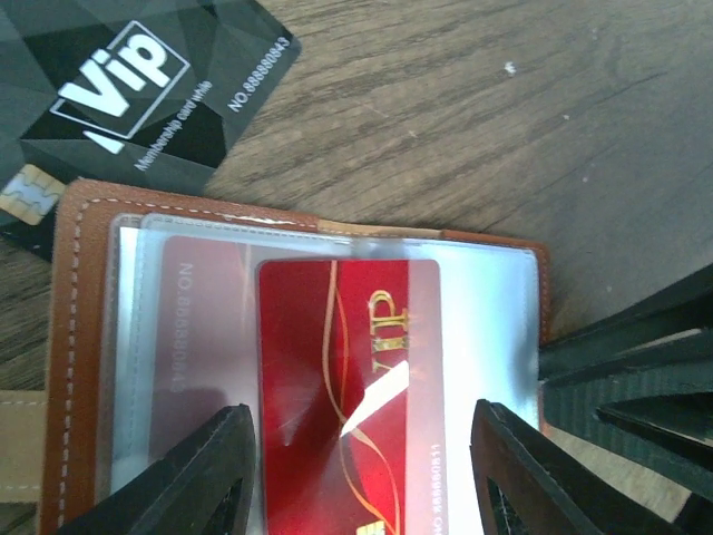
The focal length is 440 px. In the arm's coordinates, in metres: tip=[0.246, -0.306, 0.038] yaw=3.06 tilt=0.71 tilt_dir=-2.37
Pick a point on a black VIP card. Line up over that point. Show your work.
Black VIP card: pixel (129, 91)
Where the gripper would land: (330, 413)
Offset right in the image ~ -0.047 m
Offset up in the image ~ 0.077 m
Image right, in the arm's axes = (cos(yaw), sin(yaw)) = (cos(3.06), sin(3.06)) = (-0.997, 0.082)
Image up, in the arm's axes = (-sin(yaw), cos(yaw)) = (-0.082, -0.997)
Move = offset right * image right + offset up * image up = -0.047 * (-0.997, 0.082) + 0.077 * (-0.082, -0.997) = (0.041, -0.081) m
Goal = tip + move = (0.246, -0.306) + (0.041, -0.081) = (0.287, -0.387) m
Distance to move = sqrt(0.041**2 + (-0.081)**2) = 0.091 m
Lined up before moving (within 0.02 m)? 0.091 >= 0.02, so no
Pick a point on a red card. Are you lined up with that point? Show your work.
Red card: pixel (350, 328)
Where the gripper would land: (330, 413)
Offset right in the image ~ 0.005 m
Offset up in the image ~ 0.021 m
Image right, in the arm's axes = (cos(yaw), sin(yaw)) = (cos(3.06), sin(3.06)) = (-0.997, 0.082)
Image up, in the arm's axes = (-sin(yaw), cos(yaw)) = (-0.082, -0.997)
Move = offset right * image right + offset up * image up = 0.005 * (-0.997, 0.082) + 0.021 * (-0.082, -0.997) = (-0.007, -0.021) m
Goal = tip + move = (0.246, -0.306) + (-0.007, -0.021) = (0.239, -0.327) m
Distance to move = sqrt((-0.007)**2 + (-0.021)**2) = 0.022 m
Lined up (within 0.02 m)? 0.022 >= 0.02, so no
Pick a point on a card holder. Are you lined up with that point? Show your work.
Card holder: pixel (105, 216)
Where the gripper would land: (330, 413)
Offset right in the image ~ -0.051 m
Offset up in the image ~ 0.046 m
Image right, in the arm's axes = (cos(yaw), sin(yaw)) = (cos(3.06), sin(3.06)) = (-0.997, 0.082)
Image up, in the arm's axes = (-sin(yaw), cos(yaw)) = (-0.082, -0.997)
Move = offset right * image right + offset up * image up = -0.051 * (-0.997, 0.082) + 0.046 * (-0.082, -0.997) = (0.047, -0.050) m
Goal = tip + move = (0.246, -0.306) + (0.047, -0.050) = (0.293, -0.356) m
Distance to move = sqrt(0.047**2 + (-0.050)**2) = 0.069 m
Lined up (within 0.02 m)? 0.069 >= 0.02, so no
